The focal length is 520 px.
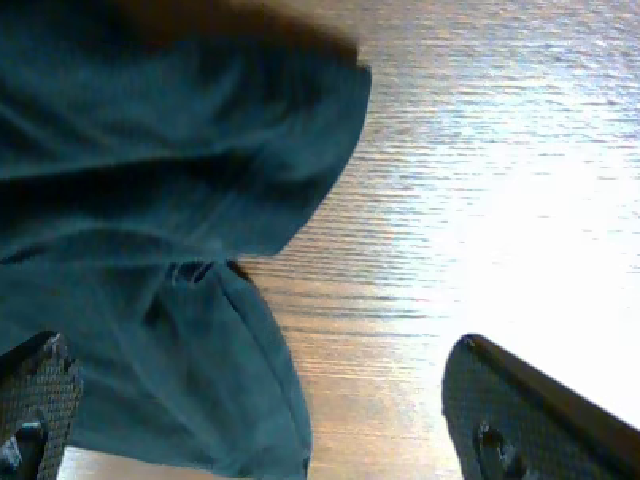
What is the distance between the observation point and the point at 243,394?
0.763 feet

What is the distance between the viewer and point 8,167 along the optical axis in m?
0.140

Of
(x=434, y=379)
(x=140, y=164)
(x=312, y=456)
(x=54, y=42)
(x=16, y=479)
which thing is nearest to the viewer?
(x=16, y=479)

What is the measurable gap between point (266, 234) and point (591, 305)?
0.125 meters

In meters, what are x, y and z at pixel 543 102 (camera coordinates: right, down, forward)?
(0.062, -0.039, 0.151)

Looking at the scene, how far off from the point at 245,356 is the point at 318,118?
4.72 inches

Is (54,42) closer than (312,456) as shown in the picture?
Yes

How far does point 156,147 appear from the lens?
0.134 meters

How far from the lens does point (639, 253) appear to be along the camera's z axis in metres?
0.184

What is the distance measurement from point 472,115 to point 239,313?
11.2 cm

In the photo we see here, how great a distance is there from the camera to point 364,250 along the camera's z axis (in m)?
0.185

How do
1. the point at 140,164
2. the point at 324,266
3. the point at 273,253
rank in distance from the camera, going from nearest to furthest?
the point at 140,164, the point at 273,253, the point at 324,266

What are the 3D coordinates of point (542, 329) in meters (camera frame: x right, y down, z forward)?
(0.083, 0.034, 0.208)

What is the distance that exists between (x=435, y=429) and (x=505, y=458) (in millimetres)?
175

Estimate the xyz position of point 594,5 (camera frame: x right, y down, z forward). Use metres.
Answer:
(0.068, -0.059, 0.135)

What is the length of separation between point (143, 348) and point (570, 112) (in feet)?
0.534

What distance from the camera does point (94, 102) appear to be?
0.409 ft

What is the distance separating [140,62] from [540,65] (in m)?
0.105

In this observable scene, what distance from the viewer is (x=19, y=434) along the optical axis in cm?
7.6

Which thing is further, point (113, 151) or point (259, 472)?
point (259, 472)

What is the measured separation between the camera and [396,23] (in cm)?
13.7

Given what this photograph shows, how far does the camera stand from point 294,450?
0.263 m

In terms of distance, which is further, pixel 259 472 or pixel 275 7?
pixel 259 472
